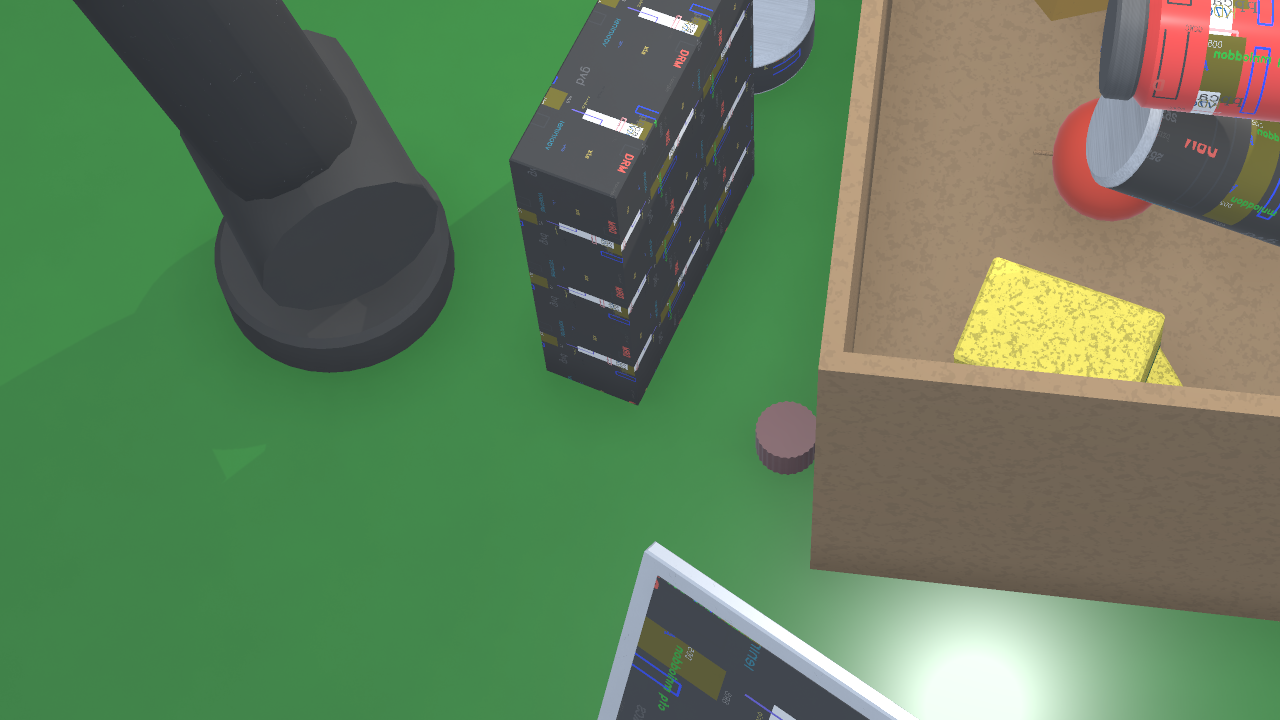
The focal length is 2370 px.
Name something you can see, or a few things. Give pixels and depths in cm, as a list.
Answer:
- box [634, 181]: 107.7 cm
- cap [786, 437]: 120.9 cm

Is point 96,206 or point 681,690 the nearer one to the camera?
point 681,690

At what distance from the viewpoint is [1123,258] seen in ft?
4.16

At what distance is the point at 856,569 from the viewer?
1.19m

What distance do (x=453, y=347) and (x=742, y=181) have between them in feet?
0.59

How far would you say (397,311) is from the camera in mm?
1237

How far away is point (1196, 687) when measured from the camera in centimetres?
115.9

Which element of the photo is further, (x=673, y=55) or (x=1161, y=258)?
(x=1161, y=258)

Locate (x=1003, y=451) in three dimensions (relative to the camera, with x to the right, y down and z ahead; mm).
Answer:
(160, 40, 1047)

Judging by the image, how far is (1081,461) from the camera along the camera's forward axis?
41.13 inches

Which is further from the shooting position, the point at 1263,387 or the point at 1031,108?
the point at 1031,108

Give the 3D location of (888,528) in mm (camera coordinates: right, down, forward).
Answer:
(119, 81, 1138)

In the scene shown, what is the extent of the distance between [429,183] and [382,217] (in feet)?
0.49

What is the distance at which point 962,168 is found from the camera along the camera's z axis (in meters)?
1.30

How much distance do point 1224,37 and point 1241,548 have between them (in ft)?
0.78

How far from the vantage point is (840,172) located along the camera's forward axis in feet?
4.28

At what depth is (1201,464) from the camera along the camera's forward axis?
1031 millimetres

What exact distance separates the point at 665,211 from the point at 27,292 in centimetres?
37.6
